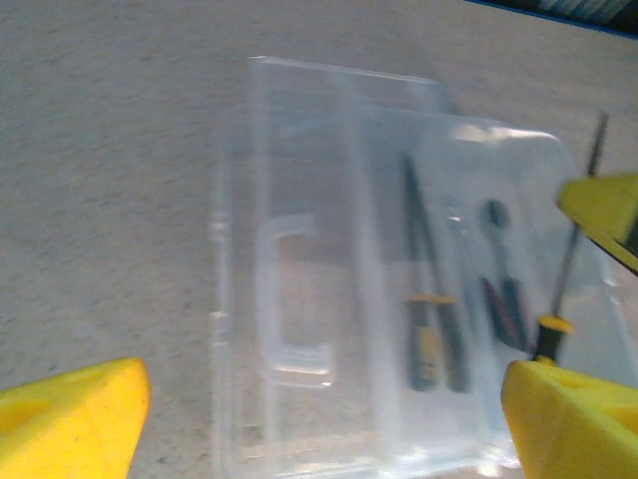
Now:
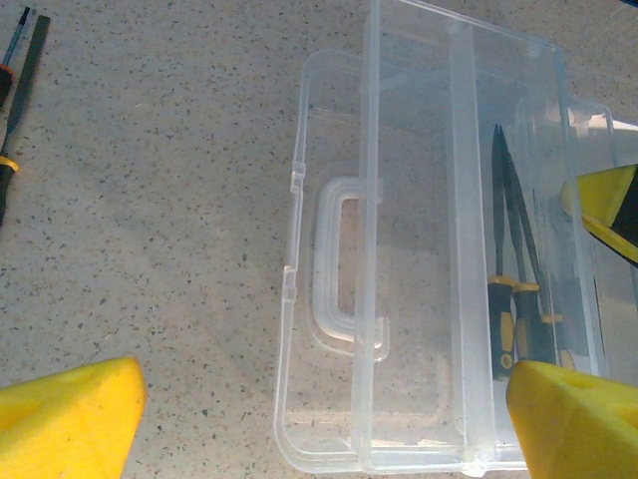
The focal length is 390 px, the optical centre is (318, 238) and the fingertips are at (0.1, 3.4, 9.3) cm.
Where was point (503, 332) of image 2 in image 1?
[421, 345]
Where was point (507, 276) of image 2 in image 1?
[424, 292]
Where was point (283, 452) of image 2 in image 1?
out of view
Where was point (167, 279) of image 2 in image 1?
[114, 338]
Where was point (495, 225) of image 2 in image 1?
[410, 244]
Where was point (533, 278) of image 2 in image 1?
[448, 291]
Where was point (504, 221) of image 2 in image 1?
[419, 240]
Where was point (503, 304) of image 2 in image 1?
[421, 320]
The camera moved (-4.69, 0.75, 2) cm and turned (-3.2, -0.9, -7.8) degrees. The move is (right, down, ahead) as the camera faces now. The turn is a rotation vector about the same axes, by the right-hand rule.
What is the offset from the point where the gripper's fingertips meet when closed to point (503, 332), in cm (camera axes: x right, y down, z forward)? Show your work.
Same point in image 1: (421, 345)
Lens distortion: small
Without the rotation = (421, 345) rotated by (3.2, 0.9, 7.8) degrees = (412, 336)
Shift in x = 412 − 503 = -91 px
Pixels from centre = 412 − 318 = 94 px
Depth = (focal length × move right − pixels from centre × move ahead) ÷ shift = (390 × (-4.69) − 94 × 2) ÷ (-91) = (-1829.1 − 188) ÷ (-91) = -2017.1 ÷ (-91) = 22.2 cm
Right of the camera = (x − centre x) × depth ÷ focal length = (503 − 318) × 22.2 ÷ 390 = 10.5 cm
Down from the camera = (y − centre y) × depth ÷ focal length = (332 − 238) × 22.2 ÷ 390 = 5.4 cm
From the fingertips = (right, down, depth) − fingertips = (10.5, 5.4, 22.2) − (0.1, 3.4, 9.3) = (10.4, 2.0, 12.9) cm
Between the fingers? no
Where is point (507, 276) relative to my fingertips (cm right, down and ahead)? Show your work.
Same point in image 1: (424, 292)
Lens distortion: small
Without the rotation = (424, 292) rotated by (3.2, 0.9, 7.8) degrees = (423, 284)
Shift in x = 423 − 507 = -84 px
Pixels from centre = 423 − 318 = 105 px
Depth = (focal length × move right − pixels from centre × move ahead) ÷ shift = (390 × (-4.69) − 105 × 2) ÷ (-84) = (-1829.1 − 210) ÷ (-84) = -2039.1 ÷ (-84) = 24.3 cm
Right of the camera = (x − centre x) × depth ÷ focal length = (507 − 318) × 24.3 ÷ 390 = 11.8 cm
Down from the camera = (y − centre y) × depth ÷ focal length = (276 − 238) × 24.3 ÷ 390 = 2.4 cm
From the fingertips = (right, down, depth) − fingertips = (11.8, 2.4, 24.3) − (0.1, 3.4, 9.3) = (11.7, -1.0, 15.0) cm
Between the fingers? no
